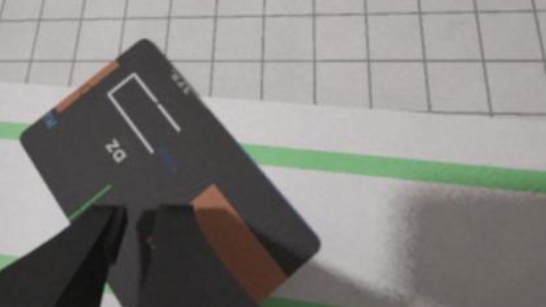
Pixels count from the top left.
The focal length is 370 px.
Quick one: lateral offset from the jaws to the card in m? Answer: 0.003 metres right
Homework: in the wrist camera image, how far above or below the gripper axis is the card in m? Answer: 0.004 metres up
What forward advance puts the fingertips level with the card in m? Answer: ~0.020 metres
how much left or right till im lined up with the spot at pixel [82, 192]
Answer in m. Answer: 0.022 metres left
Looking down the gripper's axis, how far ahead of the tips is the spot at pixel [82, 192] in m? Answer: ~0.017 metres
